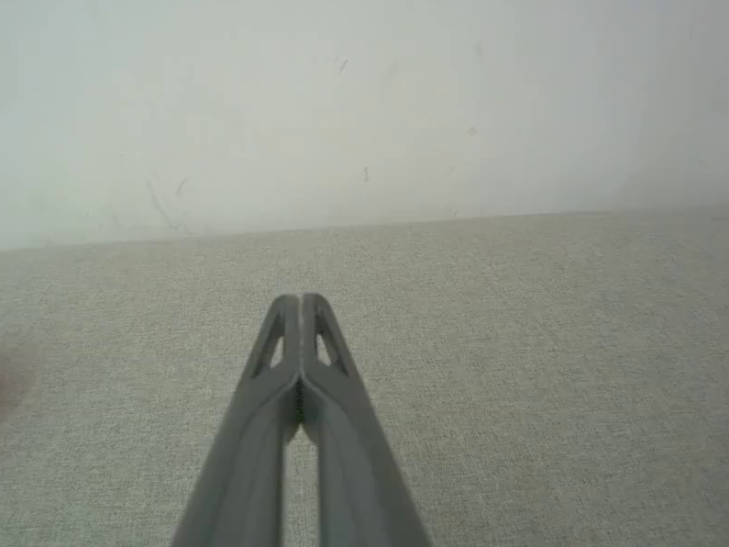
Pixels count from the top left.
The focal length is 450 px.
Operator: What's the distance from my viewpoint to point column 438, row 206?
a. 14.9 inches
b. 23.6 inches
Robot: b. 23.6 inches
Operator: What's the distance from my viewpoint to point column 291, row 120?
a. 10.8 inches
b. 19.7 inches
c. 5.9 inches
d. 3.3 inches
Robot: b. 19.7 inches
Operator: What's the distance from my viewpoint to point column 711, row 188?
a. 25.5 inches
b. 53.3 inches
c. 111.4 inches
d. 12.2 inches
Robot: a. 25.5 inches
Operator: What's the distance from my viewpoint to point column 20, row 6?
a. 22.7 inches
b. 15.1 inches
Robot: b. 15.1 inches
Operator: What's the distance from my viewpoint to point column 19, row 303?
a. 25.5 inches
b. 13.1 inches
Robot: b. 13.1 inches
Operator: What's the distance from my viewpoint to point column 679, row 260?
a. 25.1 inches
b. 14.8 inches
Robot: b. 14.8 inches
